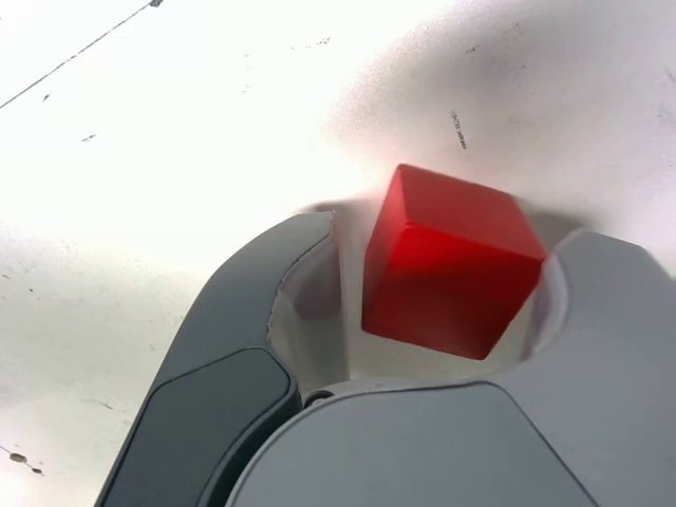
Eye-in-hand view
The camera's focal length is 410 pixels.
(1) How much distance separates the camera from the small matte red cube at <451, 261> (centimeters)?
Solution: 10 cm.
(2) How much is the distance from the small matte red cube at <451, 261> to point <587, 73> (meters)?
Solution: 0.07 m.
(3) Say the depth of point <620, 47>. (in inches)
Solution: 4 in.
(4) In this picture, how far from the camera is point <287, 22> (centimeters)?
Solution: 11 cm.
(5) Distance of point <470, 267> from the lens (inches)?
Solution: 4 in.
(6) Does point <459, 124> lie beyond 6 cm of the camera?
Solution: Yes.
